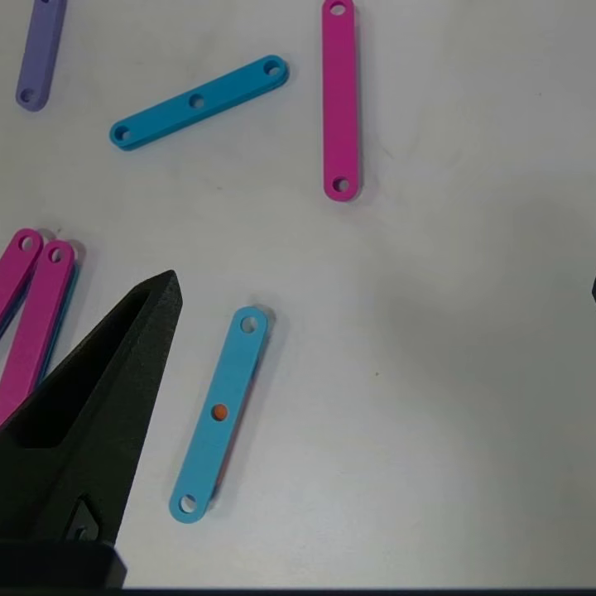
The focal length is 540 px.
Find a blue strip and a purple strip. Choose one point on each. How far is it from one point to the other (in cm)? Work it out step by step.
Blue strip: pixel (260, 77), depth ~ 32.6 cm
Purple strip: pixel (35, 71), depth ~ 34.7 cm
Offset across the image ~ 15.0 cm
Depth offset = 34.7 - 32.6 = 2.1 cm
Total distance = sqrt(offset across the image**2 + depth offset**2) = sqrt(15.0**2 + 2.1**2) = 15.1 cm
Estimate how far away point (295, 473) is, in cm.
29.3
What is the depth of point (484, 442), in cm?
28.5
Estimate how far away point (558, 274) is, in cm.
29.6
